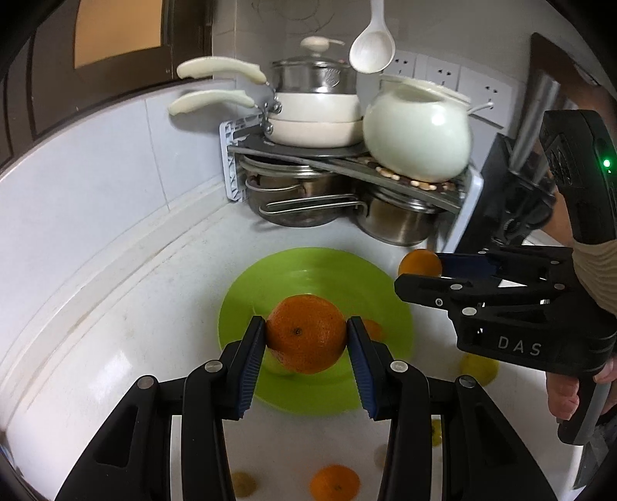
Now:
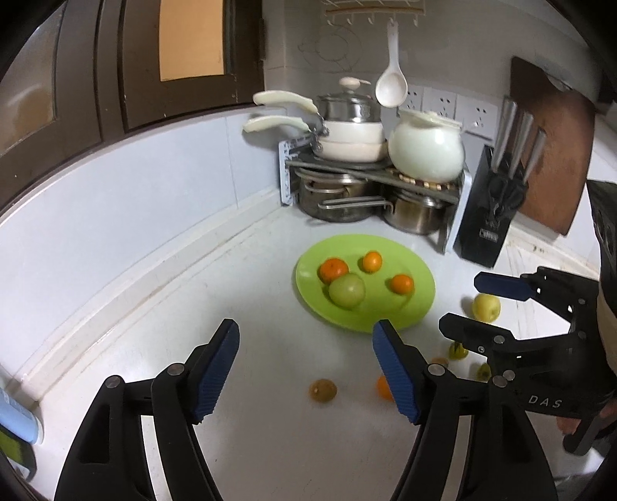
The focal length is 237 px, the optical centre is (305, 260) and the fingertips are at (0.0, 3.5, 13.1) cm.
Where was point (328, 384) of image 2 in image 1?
[245, 479]
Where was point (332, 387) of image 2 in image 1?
[250, 482]
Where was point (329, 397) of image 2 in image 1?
[247, 493]
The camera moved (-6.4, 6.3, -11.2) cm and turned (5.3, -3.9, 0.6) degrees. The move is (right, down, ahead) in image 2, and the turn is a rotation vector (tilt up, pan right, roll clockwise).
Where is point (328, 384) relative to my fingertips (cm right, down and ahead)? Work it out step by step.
Match in image 1: (245, 479)
Lens distortion: too large to triangulate
Estimated depth ≈ 22.0 cm
Right of the camera ≈ 2.3 cm
Down from the camera ≈ 12.9 cm
From the fingertips = (right, down, depth) - fingertips = (2.3, 12.9, 22.0) - (0.0, 3.5, 13.1) = (2.3, 9.4, 8.9) cm
If I closed now, would that point be between the fingertips? no
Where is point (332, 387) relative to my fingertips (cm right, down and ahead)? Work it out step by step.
Match in image 1: (250, 482)
Lens distortion: too large to triangulate
Estimated depth ≈ 21.9 cm
Right of the camera ≈ 2.8 cm
Down from the camera ≈ 13.1 cm
From the fingertips = (right, down, depth) - fingertips = (2.8, 13.1, 21.9) - (0.0, 3.5, 13.1) = (2.8, 9.6, 8.8) cm
If I closed now, would that point be between the fingertips? no
